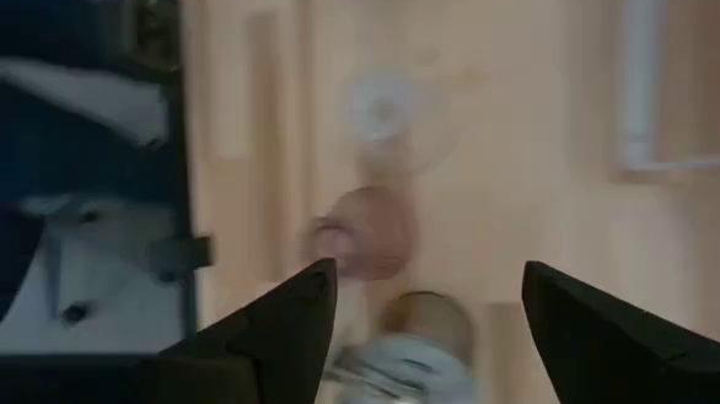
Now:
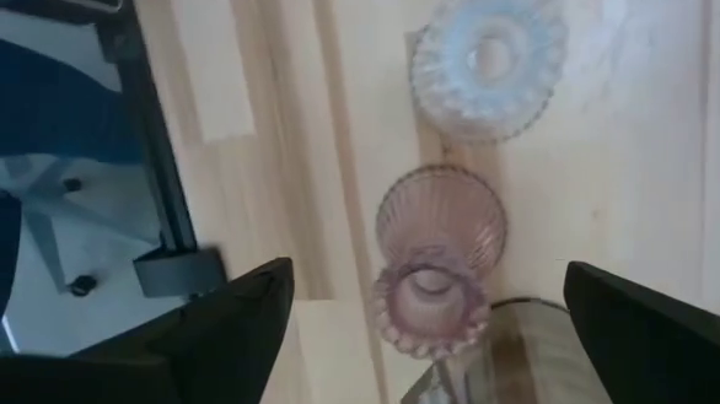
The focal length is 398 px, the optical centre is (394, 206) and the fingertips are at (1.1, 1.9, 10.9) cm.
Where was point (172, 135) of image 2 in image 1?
[195, 152]
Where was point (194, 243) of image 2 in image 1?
[196, 232]
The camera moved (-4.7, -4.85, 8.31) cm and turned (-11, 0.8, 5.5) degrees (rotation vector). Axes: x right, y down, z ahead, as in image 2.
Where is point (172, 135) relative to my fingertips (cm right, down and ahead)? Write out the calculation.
Match in image 1: (195, 152)
Lens distortion: small
Without the rotation = (195, 152) rotated by (11, -0.8, -5.5) degrees = (171, 92)
Shift in y = 92 − 135 = -43 px
Pixels from centre = 92 − 206 = -114 px
Depth = (focal length × move down − pixels from centre × move ahead) / shift = (398 × (-4.85) − (-114) × 8.31) / (-43) = (-1930.3 − (-947.34)) / (-43) = -982.96 / (-43) = 22.9 cm
Right of the camera = (x − centre x) × depth / focal length = (172 − 394) × 22.9 / 398 = -12.8 cm
Down from the camera = (y − centre y) × depth / focal length = (135 − 206) × 22.9 / 398 = -4.1 cm
From the fingertips = (right, down, depth) − fingertips = (-12.8, -4.1, 22.9) − (1.1, 1.9, 10.9) = (-13.9, -6.0, 12.0) cm
Would closing now pinch that exact spot? no
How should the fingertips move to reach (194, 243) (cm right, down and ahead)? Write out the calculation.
Match in image 1: (196, 232)
Lens distortion: small
Without the rotation = (196, 232) rotated by (11, -0.8, -5.5) degrees = (188, 175)
Shift in y = 175 − 243 = -68 px
Pixels from centre = 175 − 206 = -31 px
Depth = (focal length × move down − pixels from centre × move ahead) / shift = (398 × (-4.85) − (-31) × 8.31) / (-68) = (-1930.3 − (-257.61)) / (-68) = -1672.69 / (-68) = 24.6 cm
Right of the camera = (x − centre x) × depth / focal length = (194 − 394) × 24.6 / 398 = -12.4 cm
Down from the camera = (y − centre y) × depth / focal length = (243 − 206) × 24.6 / 398 = 2.3 cm
From the fingertips = (right, down, depth) − fingertips = (-12.4, 2.3, 24.6) − (1.1, 1.9, 10.9) = (-13.5, 0.4, 13.7) cm
Would closing now pinch that exact spot? no
